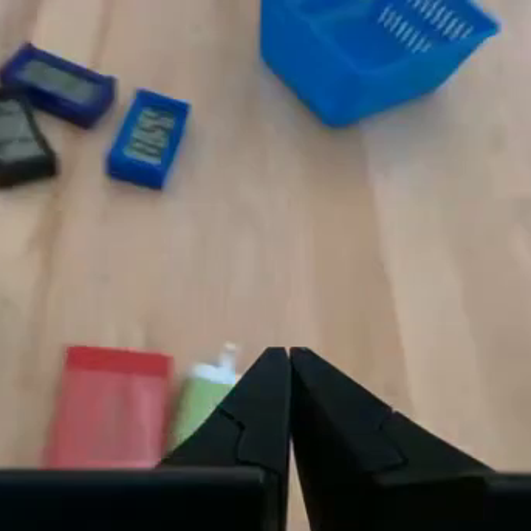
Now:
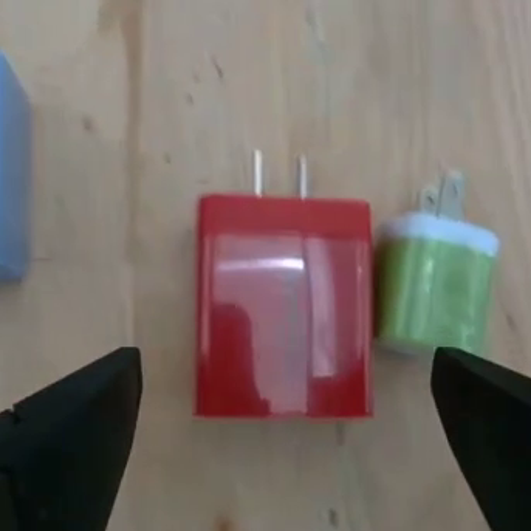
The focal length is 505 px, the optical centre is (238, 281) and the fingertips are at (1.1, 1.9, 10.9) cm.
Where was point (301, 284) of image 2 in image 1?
[120, 400]
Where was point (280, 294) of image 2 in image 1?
[106, 406]
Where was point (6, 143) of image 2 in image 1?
out of view
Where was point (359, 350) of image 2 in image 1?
[152, 442]
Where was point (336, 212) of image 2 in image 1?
[149, 360]
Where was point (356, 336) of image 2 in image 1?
[151, 433]
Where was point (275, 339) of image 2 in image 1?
[98, 433]
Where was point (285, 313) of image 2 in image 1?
[107, 416]
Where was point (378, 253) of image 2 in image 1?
[180, 389]
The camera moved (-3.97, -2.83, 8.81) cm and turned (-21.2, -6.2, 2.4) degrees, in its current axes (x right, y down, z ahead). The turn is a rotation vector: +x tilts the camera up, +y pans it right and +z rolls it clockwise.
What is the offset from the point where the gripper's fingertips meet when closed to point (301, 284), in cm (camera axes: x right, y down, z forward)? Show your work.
In image 1: (120, 400)
Lens distortion: small
With the camera's turn undone = (120, 400) rotated by (21.2, 6.2, -2.4) degrees = (180, 214)
Shift in x = 180 - 301 = -121 px
Pixels from centre = 180 - 238 = -58 px
Depth = (focal length * move right - pixels from centre * move ahead) / shift = (505 * (-3.97) - (-58) * 8.81) / (-121) = (-2004.85 - (-510.98)) / (-121) = -1493.87 / (-121) = 12.3 cm
Right of the camera = (x - centre x) * depth / focal length = (301 - 238) * 12.3 / 505 = 1.5 cm
Down from the camera = (y - centre y) * depth / focal length = (284 - 281) * 12.3 / 505 = 0.1 cm
From the fingertips = (right, down, depth) - fingertips = (1.5, 0.1, 12.3) - (1.1, 1.9, 10.9) = (0.4, -1.8, 1.4) cm
Between the fingers? no
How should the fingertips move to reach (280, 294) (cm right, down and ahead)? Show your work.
In image 1: (106, 406)
Lens distortion: small
With the camera's turn undone = (106, 406) rotated by (21.2, 6.2, -2.4) degrees = (167, 220)
Shift in x = 167 - 280 = -113 px
Pixels from centre = 167 - 238 = -71 px
Depth = (focal length * move right - pixels from centre * move ahead) / shift = (505 * (-3.97) - (-71) * 8.81) / (-113) = (-2004.85 - (-625.51)) / (-113) = -1379.34 / (-113) = 12.2 cm
Right of the camera = (x - centre x) * depth / focal length = (280 - 238) * 12.2 / 505 = 1.0 cm
Down from the camera = (y - centre y) * depth / focal length = (294 - 281) * 12.2 / 505 = 0.3 cm
From the fingertips = (right, down, depth) - fingertips = (1.0, 0.3, 12.2) - (1.1, 1.9, 10.9) = (-0.1, -1.6, 1.3) cm
Between the fingers? no
